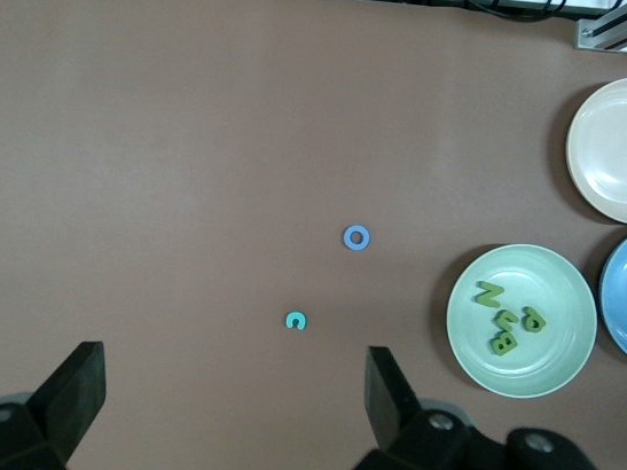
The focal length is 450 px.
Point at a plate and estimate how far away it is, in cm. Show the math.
Pixel: (520, 314)
Opposite edges: (522, 244), (522, 397)
Size in pixels = 397 - 244 = 153 px
Physical size: about 19.6 cm
Distance from the camera = focal length * physical size / size in pixels = 450 * 19.6 / 153 = 57.6 cm
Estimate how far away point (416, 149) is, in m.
0.600
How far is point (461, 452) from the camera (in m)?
0.095
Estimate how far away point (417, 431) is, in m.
0.101
